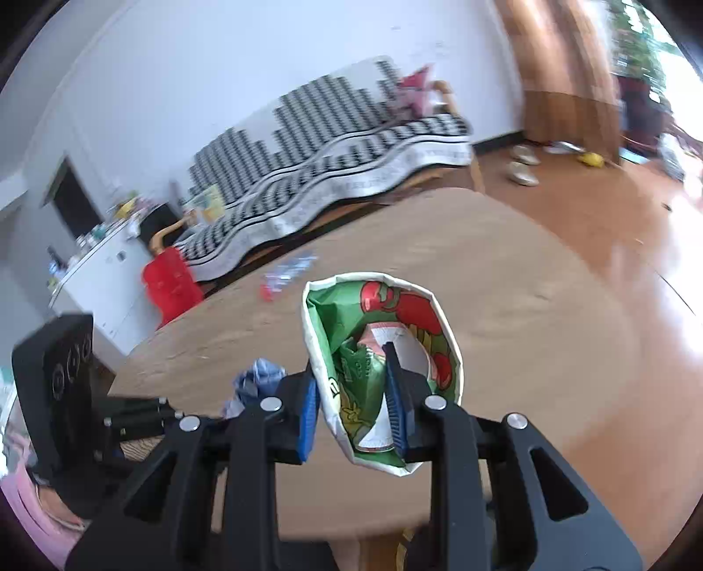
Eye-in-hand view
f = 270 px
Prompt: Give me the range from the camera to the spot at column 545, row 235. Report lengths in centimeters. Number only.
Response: 31.0

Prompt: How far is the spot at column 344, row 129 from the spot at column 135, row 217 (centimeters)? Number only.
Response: 151.6

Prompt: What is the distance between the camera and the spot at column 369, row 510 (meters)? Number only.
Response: 0.174

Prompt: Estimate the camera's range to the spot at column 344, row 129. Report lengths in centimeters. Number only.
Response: 135.4

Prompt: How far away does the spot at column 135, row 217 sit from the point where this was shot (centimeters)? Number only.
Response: 137.5

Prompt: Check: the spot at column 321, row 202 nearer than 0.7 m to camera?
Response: No

